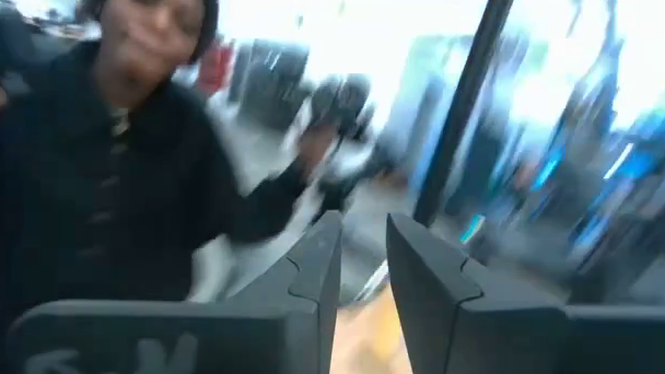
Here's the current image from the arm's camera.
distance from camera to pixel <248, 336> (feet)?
The depth is 0.1 ft.

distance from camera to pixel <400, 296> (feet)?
The depth is 0.3 ft.

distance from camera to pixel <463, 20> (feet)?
The depth is 10.1 ft.

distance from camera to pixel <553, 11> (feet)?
The depth is 8.7 ft.

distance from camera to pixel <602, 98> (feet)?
The depth is 8.2 ft.

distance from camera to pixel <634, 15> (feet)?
The depth is 8.1 ft.

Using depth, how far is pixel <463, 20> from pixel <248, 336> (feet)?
The distance is about 11.7 ft.

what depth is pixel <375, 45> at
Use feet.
Somewhere near 10.7 ft.

